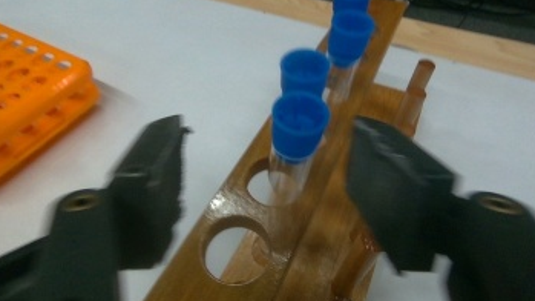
The physical width of the blue cap at x=299, y=111 comes out to 1.5 centimeters.
Seen from the camera, of the blue-capped test tube at x=353, y=25 and the orange rack the further one is the orange rack.
